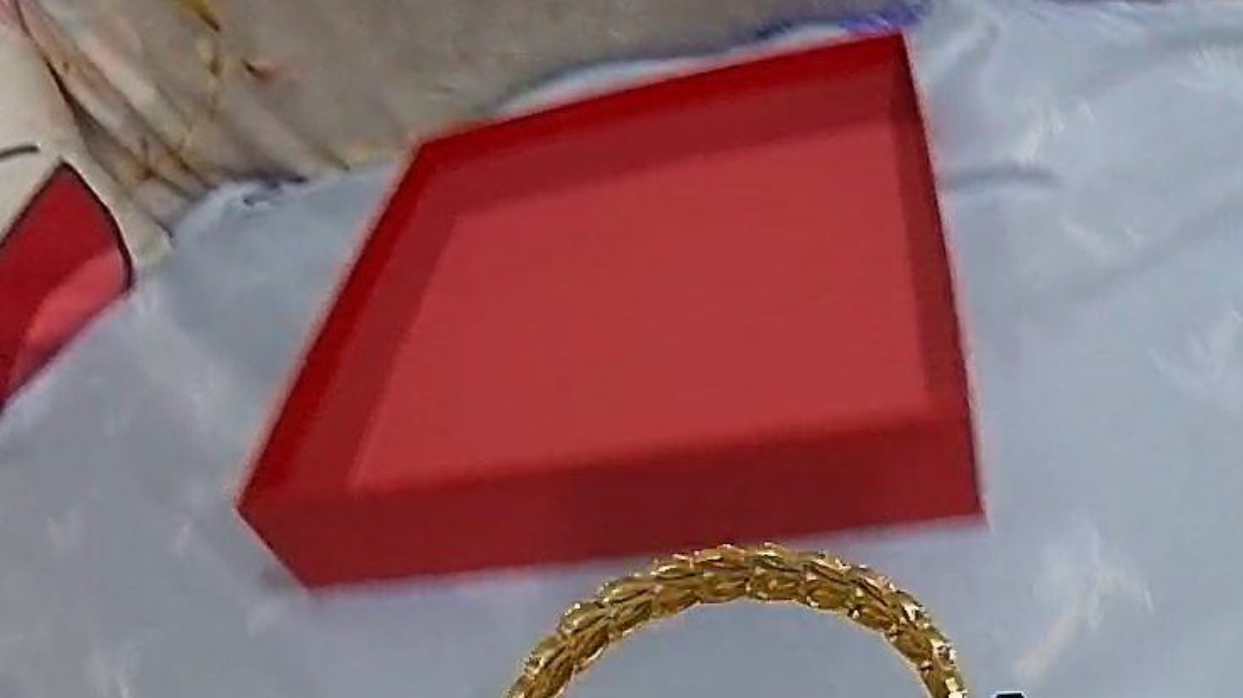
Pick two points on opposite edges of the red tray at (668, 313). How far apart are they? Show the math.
Real size ≈ 25.2 cm
Edges: (307, 352), (949, 272)
Size in the image = √((949 − 307)² + (352 − 272)²) = 647 px
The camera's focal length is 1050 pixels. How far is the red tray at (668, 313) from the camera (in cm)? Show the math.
Depth = focal length × real size ÷ size in the image = 1050 × 25.2 ÷ 647 = 40.9 cm
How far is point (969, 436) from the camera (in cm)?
28.3
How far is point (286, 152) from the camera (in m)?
0.647
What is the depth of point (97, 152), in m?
0.665
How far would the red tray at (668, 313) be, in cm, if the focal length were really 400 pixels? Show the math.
Depth = focal length × real size ÷ size in the image = 400 × 25.2 ÷ 647 = 15.6 cm
